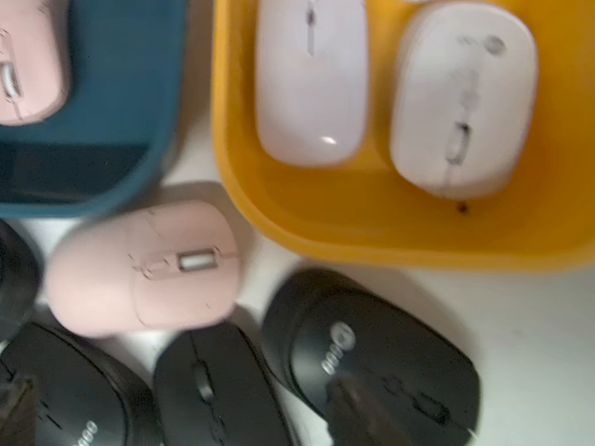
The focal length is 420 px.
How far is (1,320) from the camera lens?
0.651 ft

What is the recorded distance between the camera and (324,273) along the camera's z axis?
8.74 inches

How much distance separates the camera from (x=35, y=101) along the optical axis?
0.665 ft

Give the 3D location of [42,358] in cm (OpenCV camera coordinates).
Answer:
(-13.0, 6.6, 19.9)

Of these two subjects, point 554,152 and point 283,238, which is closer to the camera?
point 283,238

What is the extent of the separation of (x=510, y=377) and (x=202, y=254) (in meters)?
0.15

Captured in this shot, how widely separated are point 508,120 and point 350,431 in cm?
17.8

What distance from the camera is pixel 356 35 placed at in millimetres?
224

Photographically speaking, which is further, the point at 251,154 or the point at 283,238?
the point at 251,154

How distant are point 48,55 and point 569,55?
258 mm

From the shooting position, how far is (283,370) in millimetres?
207

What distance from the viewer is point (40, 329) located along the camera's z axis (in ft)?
0.68

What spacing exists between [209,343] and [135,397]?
4.4cm

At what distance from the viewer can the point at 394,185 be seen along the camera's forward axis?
0.24 meters

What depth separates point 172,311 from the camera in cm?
20.0

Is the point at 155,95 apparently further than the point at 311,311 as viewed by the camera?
Yes

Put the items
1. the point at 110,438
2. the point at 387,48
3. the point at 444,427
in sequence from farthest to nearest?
the point at 387,48 → the point at 444,427 → the point at 110,438

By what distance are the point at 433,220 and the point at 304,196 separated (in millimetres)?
64

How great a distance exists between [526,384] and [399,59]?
15.5 centimetres

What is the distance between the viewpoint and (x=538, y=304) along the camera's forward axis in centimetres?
24.6

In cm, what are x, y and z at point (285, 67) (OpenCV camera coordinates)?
(-0.7, -7.5, 21.6)

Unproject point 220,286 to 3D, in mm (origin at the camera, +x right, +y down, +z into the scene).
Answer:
(-39, 29, 207)

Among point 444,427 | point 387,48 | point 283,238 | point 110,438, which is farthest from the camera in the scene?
point 387,48
